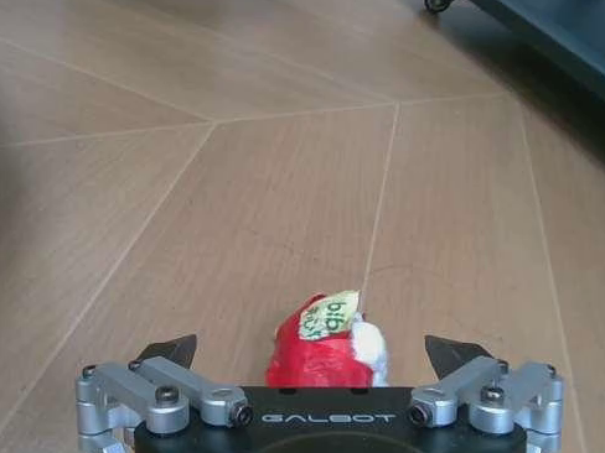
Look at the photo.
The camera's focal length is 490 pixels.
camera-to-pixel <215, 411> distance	118 mm.
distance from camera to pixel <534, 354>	307 mm.
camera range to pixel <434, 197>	394 mm.
